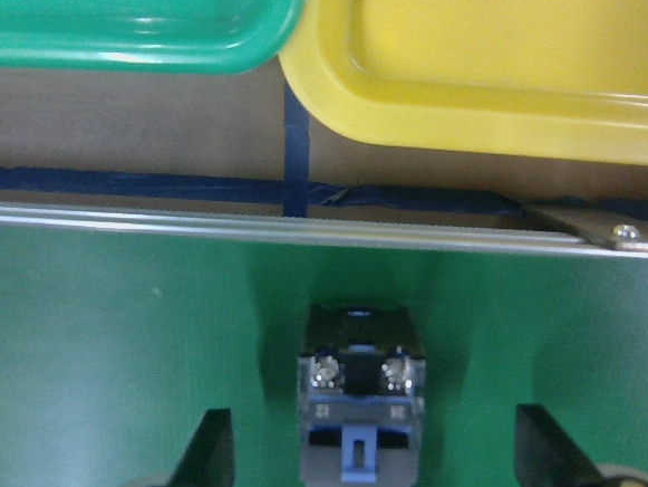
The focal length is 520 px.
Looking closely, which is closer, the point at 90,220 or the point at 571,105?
the point at 90,220

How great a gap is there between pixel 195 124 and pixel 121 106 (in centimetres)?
3.0

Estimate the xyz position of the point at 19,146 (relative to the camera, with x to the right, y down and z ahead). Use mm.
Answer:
(-123, -39, 211)

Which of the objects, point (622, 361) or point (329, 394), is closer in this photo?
point (329, 394)

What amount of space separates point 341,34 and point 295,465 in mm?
147

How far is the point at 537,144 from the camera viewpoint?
177 mm

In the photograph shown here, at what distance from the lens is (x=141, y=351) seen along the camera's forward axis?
0.155 meters

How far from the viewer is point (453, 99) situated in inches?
7.24

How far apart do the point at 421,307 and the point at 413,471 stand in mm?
43

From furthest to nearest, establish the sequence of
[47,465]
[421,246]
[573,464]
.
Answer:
[47,465], [421,246], [573,464]

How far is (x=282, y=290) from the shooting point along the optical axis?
14.9 cm

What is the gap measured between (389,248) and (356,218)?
0.070 metres

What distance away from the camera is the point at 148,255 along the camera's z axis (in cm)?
14.8

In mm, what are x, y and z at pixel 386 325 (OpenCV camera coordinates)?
(17, 22, 142)

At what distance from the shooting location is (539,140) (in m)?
0.176

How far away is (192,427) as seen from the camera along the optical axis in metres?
0.161

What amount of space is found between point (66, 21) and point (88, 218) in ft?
0.280

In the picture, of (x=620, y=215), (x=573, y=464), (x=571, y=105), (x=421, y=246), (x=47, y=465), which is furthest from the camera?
(x=620, y=215)

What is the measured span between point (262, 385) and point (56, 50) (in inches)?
5.05

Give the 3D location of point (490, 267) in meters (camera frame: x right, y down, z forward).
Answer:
(0.047, 0.007, 0.146)

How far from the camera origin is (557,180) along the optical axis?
0.682 ft

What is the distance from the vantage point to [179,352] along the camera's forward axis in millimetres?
155

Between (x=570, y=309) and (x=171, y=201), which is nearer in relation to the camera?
(x=570, y=309)
